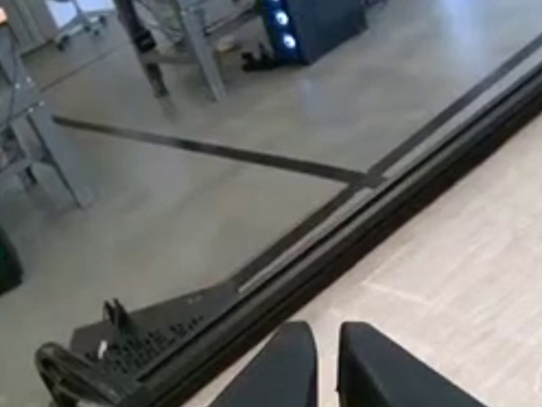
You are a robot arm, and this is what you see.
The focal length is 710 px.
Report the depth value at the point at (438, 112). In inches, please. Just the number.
90.5
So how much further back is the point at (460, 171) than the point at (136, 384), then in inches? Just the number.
4.9
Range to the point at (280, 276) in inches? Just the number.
15.3
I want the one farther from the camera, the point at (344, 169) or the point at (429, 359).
point at (344, 169)
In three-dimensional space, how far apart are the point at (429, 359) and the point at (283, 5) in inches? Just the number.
114.8
